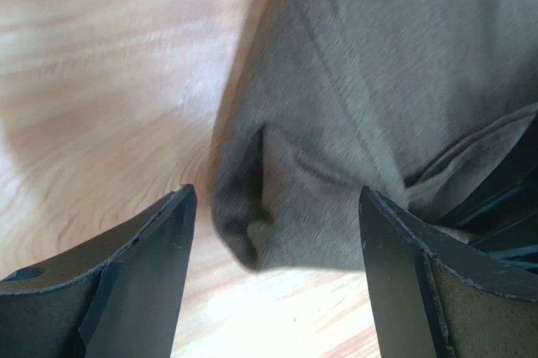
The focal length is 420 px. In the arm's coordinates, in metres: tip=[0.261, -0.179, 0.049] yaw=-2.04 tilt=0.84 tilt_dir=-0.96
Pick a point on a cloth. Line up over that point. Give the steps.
Cloth: pixel (415, 48)
Where the gripper would land: (235, 175)
Gap right in the picture ≈ 0.104 m
Gap up in the picture ≈ 0.058 m
Picture right, in the arm's axes = (cos(yaw), sin(yaw)) = (cos(-2.04), sin(-2.04)) = (-0.452, -0.892)
Picture up, in the arm's axes = (-sin(yaw), cos(yaw)) = (0.892, -0.452)
Move = gap right × picture right + gap up × picture up = 0.104 × (-0.452, -0.892) + 0.058 × (0.892, -0.452) = (0.005, -0.119) m
Goal = tip + move = (0.261, -0.179) + (0.005, -0.119) = (0.266, -0.298) m
Distance to move = √(0.005² + (-0.119)²) = 0.119 m
Lined up already (within 0.02 m)? 0.119 ≥ 0.02, so no
